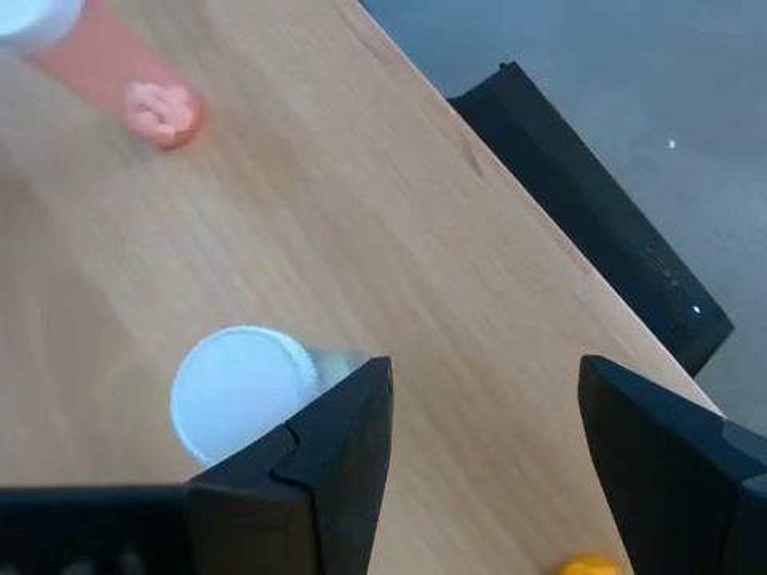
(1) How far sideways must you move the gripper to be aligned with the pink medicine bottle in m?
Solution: 0.096 metres to the left.
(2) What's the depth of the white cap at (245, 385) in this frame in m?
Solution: 0.093 metres.
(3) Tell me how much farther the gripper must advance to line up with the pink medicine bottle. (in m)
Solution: 0.032 metres.
